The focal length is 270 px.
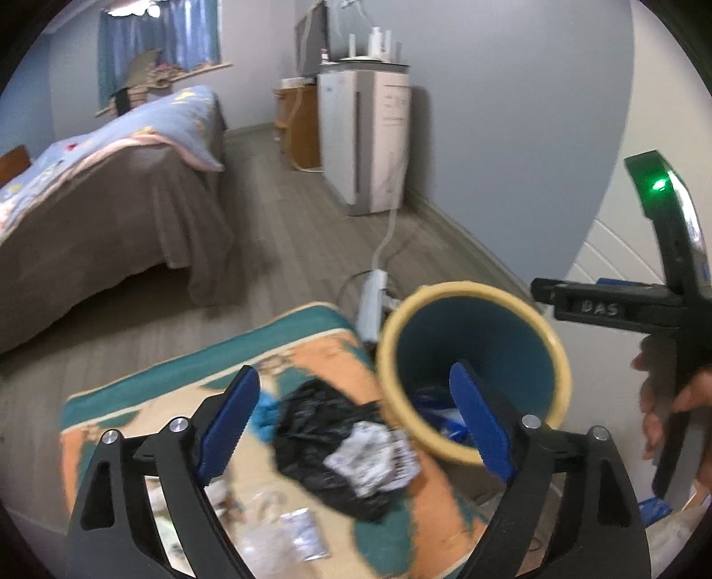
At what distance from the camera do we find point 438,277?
2.602 feet

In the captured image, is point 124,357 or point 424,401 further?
point 124,357

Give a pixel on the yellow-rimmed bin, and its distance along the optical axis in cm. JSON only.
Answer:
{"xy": [471, 293], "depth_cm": 37.9}

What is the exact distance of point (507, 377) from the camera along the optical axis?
1.300 feet

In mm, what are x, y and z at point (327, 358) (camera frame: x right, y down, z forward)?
(-35, 79, 329)

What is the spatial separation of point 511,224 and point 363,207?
1.867ft

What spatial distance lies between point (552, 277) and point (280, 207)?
104.4 centimetres

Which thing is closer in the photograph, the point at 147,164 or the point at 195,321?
the point at 147,164

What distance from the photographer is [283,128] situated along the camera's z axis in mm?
1334

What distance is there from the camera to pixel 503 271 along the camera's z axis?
718mm

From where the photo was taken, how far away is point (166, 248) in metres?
0.55

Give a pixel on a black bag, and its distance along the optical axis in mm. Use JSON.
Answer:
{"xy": [321, 445], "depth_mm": 224}

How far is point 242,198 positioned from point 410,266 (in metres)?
0.89

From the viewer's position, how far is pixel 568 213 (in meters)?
0.47

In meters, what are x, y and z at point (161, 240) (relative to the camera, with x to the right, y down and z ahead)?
(-0.476, -0.132, 0.538)

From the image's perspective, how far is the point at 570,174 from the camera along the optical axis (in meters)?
0.42

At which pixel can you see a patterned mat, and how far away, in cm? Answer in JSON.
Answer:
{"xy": [187, 369], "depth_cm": 30.2}

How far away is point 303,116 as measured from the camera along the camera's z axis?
3.969 feet

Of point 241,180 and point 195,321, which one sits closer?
point 195,321

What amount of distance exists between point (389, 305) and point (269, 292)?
0.34 metres
